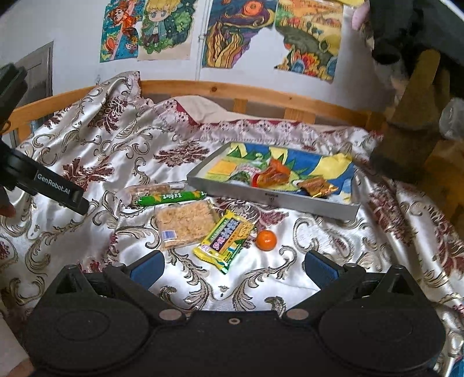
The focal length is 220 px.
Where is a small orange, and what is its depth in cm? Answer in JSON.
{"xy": [266, 238], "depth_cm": 34.1}
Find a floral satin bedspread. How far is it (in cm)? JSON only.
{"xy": [115, 140], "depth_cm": 57.1}
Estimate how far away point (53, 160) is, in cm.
35.8
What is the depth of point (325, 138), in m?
0.68
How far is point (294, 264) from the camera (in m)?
0.32
